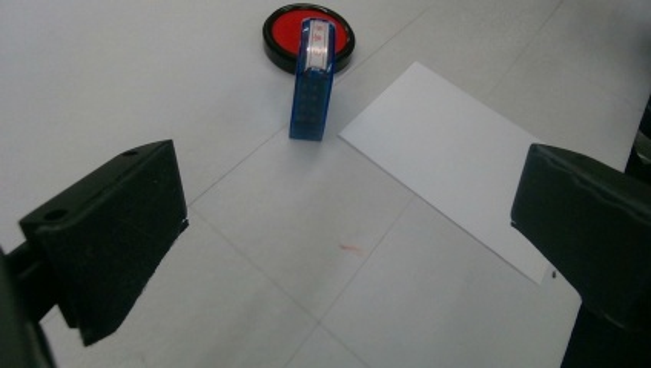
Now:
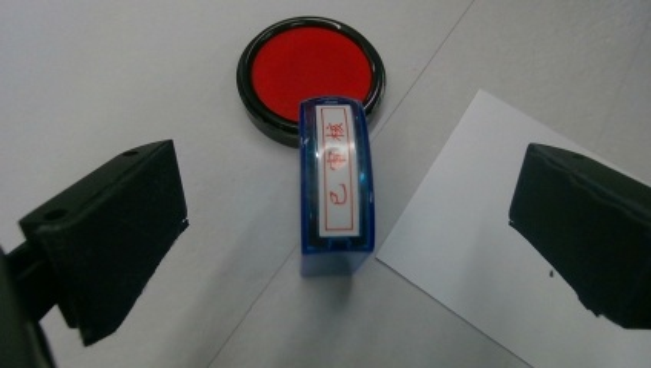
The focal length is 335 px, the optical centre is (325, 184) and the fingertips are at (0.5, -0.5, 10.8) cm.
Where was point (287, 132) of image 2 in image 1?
[290, 61]
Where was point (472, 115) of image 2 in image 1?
[408, 74]
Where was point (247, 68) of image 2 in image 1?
[270, 24]
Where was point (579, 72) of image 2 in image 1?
[481, 62]
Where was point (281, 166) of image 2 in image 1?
[283, 83]
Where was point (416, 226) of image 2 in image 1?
[366, 123]
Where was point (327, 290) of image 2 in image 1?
[305, 147]
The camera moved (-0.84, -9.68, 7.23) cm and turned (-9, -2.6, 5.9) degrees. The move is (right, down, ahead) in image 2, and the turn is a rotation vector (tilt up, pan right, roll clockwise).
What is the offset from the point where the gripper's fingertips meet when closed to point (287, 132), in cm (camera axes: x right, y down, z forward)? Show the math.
Match in image 1: (290, 61)
Lens distortion: small
With the camera's turn undone = (290, 61) rotated by (9, 2.6, -5.9) degrees = (287, 2)
Parallax in y = 2 - 132 = -130 px
Pixels from centre = 2 - 184 = -182 px
Depth = (focal length · move down - pixels from centre · move ahead) / parallax = (335 · (-9.68) - (-182) · 7.23) / (-130) = (-3242.8 - (-1315.86)) / (-130) = -1926.94 / (-130) = 14.8 cm
Right of the camera = (x - centre x) · depth / focal length = (287 - 325) · 14.8 / 335 = -1.7 cm
Down from the camera = (y - centre y) · depth / focal length = (132 - 184) · 14.8 / 335 = -2.3 cm
From the fingertips = (right, down, depth) - fingertips = (-1.7, -2.3, 14.8) - (0.5, -0.5, 10.8) = (-2.2, -1.8, 4.0) cm
Would closing now pinch that exact spot? no
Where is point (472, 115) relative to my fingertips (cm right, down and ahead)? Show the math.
Match in image 1: (408, 74)
Lens distortion: small
With the camera's turn undone = (408, 74) rotated by (9, 2.6, -5.9) degrees = (415, 1)
Parallax in y = 1 - 115 = -114 px
Pixels from centre = 1 - 184 = -183 px
Depth = (focal length · move down - pixels from centre · move ahead) / parallax = (335 · (-9.68) - (-183) · 7.23) / (-114) = (-3242.8 - (-1323.09)) / (-114) = -1919.71 / (-114) = 16.8 cm
Right of the camera = (x - centre x) · depth / focal length = (472 - 325) · 16.8 / 335 = 7.4 cm
Down from the camera = (y - centre y) · depth / focal length = (115 - 184) · 16.8 / 335 = -3.5 cm
From the fingertips = (right, down, depth) - fingertips = (7.4, -3.5, 16.8) - (0.5, -0.5, 10.8) = (6.9, -3.0, 6.0) cm
Would closing now pinch that exact spot? no
